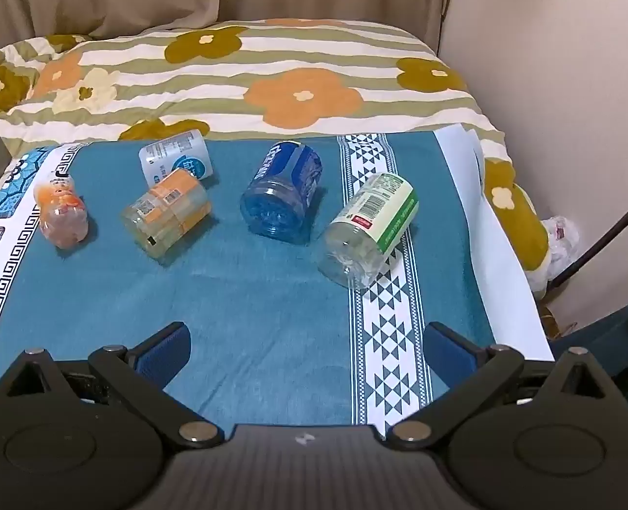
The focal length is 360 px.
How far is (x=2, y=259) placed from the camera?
34.0 cm

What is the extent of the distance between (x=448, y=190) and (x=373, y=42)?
2.915ft

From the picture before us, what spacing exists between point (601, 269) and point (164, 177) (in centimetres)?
85.8

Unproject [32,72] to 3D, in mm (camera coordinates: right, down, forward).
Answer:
(-1092, -702, 960)

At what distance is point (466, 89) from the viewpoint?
890 mm

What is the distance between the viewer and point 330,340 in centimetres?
31.8

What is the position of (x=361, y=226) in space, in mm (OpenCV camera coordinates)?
(41, -24, 313)

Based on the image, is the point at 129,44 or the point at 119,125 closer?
the point at 119,125

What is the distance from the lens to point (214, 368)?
0.297 m

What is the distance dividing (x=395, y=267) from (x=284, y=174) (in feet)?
0.475

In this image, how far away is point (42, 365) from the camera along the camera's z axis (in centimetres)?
6.9

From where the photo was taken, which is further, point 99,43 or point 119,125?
point 99,43

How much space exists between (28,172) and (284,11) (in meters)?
1.212

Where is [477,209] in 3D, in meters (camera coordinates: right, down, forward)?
(0.172, -0.047, 0.354)

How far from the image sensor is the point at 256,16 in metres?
1.229

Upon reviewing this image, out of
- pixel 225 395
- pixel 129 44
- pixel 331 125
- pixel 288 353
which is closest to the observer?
pixel 225 395

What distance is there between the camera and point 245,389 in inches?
11.37

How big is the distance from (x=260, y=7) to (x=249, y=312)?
4.488 feet

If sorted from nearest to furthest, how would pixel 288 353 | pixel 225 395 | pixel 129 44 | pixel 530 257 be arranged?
1. pixel 225 395
2. pixel 288 353
3. pixel 530 257
4. pixel 129 44

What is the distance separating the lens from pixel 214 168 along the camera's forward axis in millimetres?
433

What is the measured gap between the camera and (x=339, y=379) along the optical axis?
0.298 meters

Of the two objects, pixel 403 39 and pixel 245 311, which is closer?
pixel 245 311

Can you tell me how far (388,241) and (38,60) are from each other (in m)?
1.579
